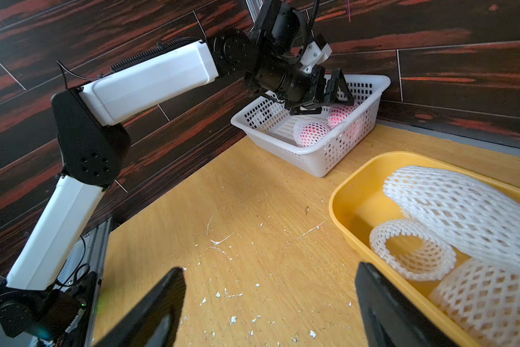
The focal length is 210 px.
From fingertips to the yellow tray seen at <361, 207>, what's the distance in centimetres?

approx. 30.6 centimeters

